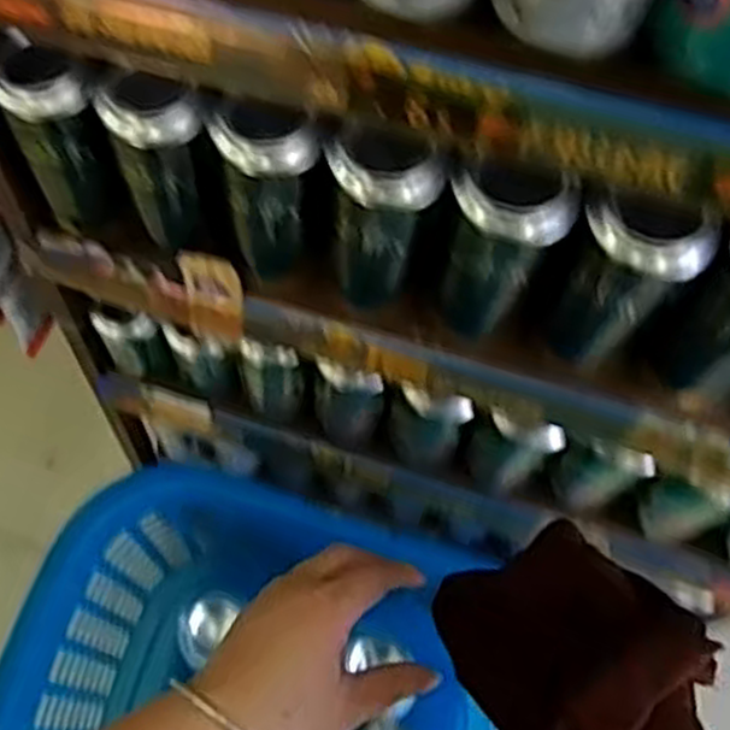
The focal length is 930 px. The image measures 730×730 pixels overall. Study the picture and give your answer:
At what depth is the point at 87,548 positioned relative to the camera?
29.43 inches

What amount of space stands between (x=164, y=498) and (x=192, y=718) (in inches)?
13.42

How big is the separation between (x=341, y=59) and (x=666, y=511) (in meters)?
0.503

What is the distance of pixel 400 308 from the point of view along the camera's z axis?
0.616m

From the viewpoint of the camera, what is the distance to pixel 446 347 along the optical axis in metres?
0.628

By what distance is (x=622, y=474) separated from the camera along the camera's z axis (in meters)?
0.746

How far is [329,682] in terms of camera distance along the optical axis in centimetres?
47.8

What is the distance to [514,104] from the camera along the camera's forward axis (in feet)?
1.312

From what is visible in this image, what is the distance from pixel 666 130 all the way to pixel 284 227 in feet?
0.820

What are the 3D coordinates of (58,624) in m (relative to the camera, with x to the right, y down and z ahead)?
(-0.240, 0.201, 0.734)

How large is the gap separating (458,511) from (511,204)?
462 mm

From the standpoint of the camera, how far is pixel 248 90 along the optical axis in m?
0.496

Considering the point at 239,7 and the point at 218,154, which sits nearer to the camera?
the point at 239,7

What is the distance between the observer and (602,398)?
626 mm

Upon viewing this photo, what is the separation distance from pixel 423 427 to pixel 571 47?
0.448m

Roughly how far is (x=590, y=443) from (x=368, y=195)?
0.310 metres

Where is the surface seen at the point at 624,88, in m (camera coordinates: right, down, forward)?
(0.109, -0.118, 0.399)

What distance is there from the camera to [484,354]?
2.056 ft

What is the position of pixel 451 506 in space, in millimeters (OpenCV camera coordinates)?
(76, 126, 894)
